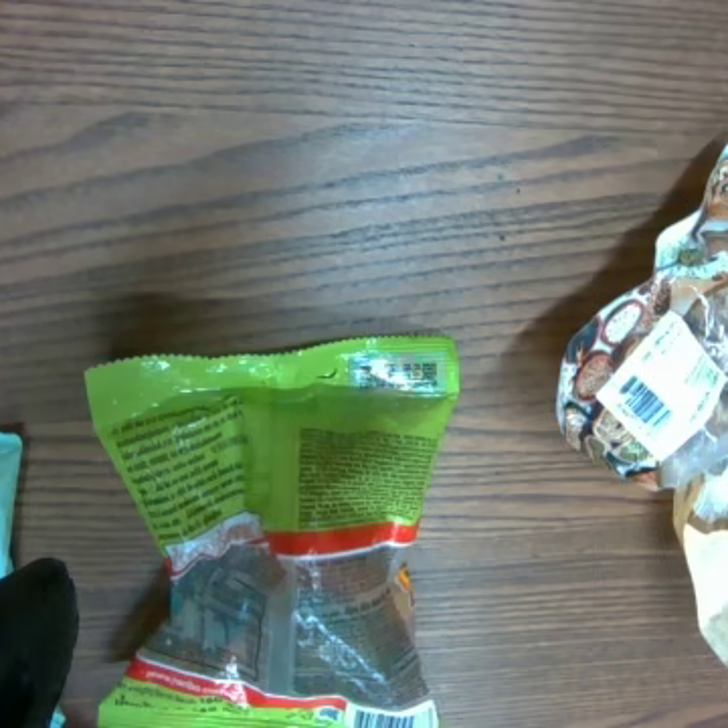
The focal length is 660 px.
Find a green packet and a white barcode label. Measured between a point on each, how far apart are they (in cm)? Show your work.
Green packet: pixel (274, 445), depth ~ 24.6 cm
White barcode label: pixel (662, 393), depth ~ 24.9 cm
Difference across the image ~ 14.8 cm
Depth difference = 24.9 - 24.6 = 0.3 cm
Straight-line distance = sqrt(difference across the image**2 + depth difference**2) = sqrt(14.8**2 + 0.3**2) = 14.8 cm
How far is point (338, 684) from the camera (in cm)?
24.6
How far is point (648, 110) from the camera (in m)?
0.277
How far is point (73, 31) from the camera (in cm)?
23.5
